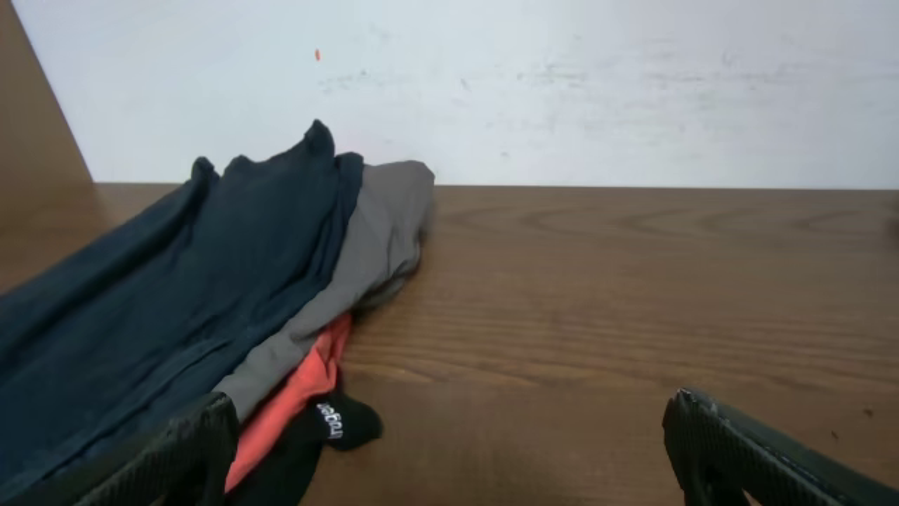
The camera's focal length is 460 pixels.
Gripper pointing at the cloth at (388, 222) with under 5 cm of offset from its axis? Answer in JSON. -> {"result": false}
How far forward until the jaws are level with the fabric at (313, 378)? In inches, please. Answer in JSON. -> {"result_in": 5.7}
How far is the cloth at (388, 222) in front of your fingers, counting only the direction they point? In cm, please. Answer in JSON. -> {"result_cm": 32.9}
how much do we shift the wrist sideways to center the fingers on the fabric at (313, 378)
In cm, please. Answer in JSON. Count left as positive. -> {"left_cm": 8.4}
